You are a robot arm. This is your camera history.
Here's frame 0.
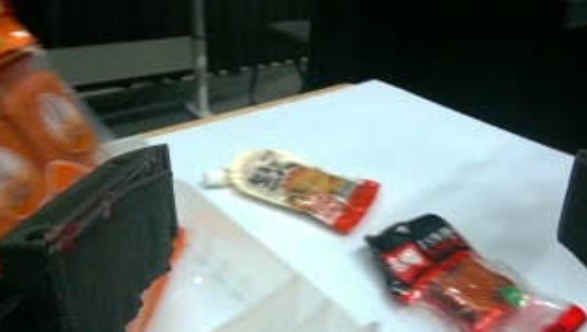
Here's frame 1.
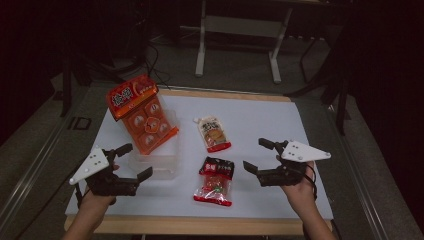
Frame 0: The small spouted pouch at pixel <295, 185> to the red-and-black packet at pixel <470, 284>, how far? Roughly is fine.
19 cm

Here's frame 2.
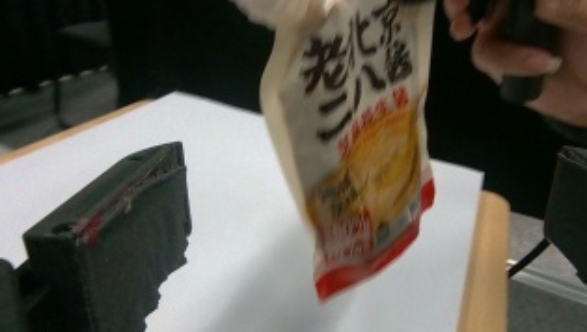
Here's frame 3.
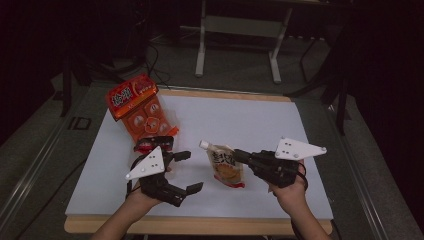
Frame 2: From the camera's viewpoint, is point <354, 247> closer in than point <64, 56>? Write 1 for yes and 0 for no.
1

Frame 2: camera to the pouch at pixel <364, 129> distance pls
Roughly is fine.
16 cm

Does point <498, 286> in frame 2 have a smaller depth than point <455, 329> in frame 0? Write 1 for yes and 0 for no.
0

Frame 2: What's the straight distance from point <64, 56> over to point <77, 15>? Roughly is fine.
24 cm

